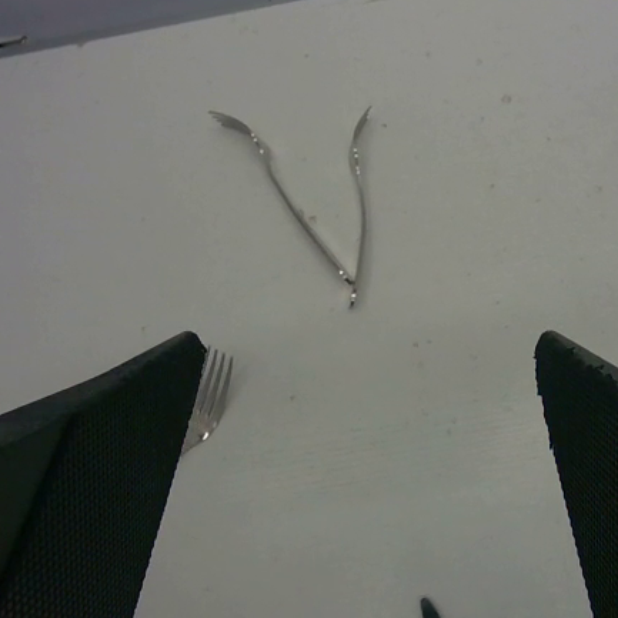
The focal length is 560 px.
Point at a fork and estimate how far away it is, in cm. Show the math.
Position in the image: (207, 411)
Edges: (199, 442), (222, 353)
Size in the image = √((222 − 199)² + (442 − 353)²) = 92 px
Physical size ≈ 5.9 cm
Depth = focal length × physical size / size in the image = 560 × 5.9 / 92 = 35.9 cm
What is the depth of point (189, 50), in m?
0.507
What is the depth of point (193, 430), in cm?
35.5
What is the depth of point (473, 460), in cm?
32.8
